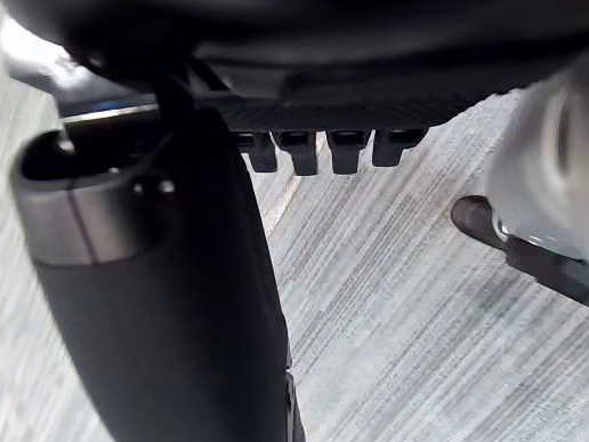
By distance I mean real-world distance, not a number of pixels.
| point-to-point distance point (485,423)–point (466,438) | 4cm |
| farther item, point (545,219) vs point (485,423) | Point (485,423) |
| 3D distance between point (300,238) and point (545,219) | 46cm |
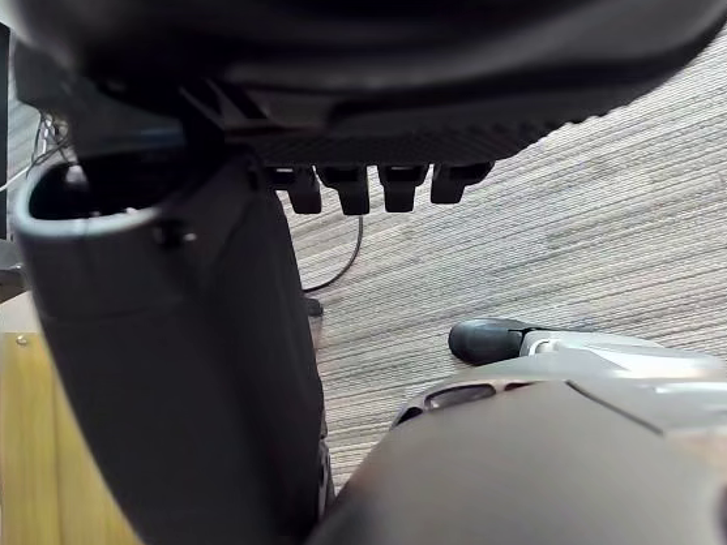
| point-to-point distance point (396,446)–point (713,261) | 56cm |
| farther item, point (611,462) vs point (278,344) | Point (611,462) |
| 3D distance between point (409,445) and point (611,462) | 4cm |
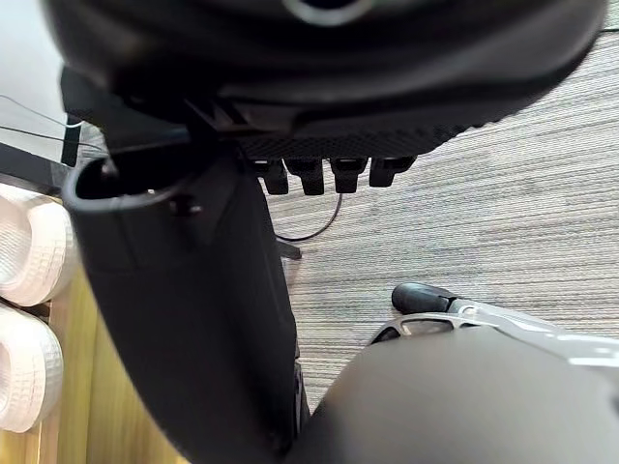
| point-to-point distance point (435,237)–point (345,361) | 30cm |
| farther item, point (298,238) vs point (345,361) | Point (298,238) |
| 3D distance between point (298,238) and point (463,209) | 35cm |
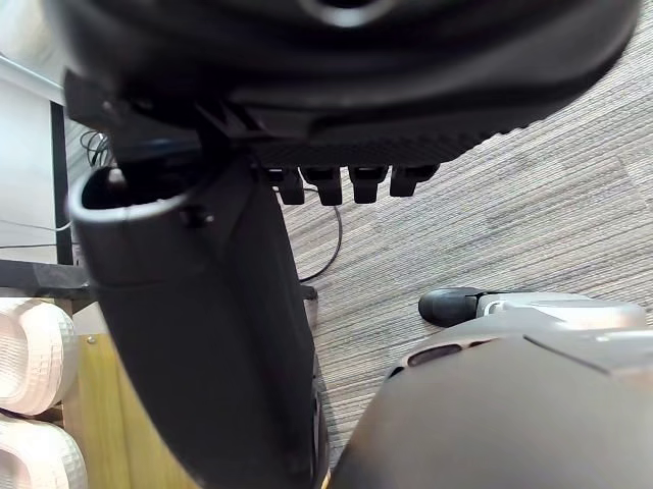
| point-to-point distance point (612,104)–point (484,87) | 66cm |
| farther item, point (286,161) vs point (211,19) | Point (286,161) |
| 3D distance between point (171,457) and point (631,223) | 68cm |
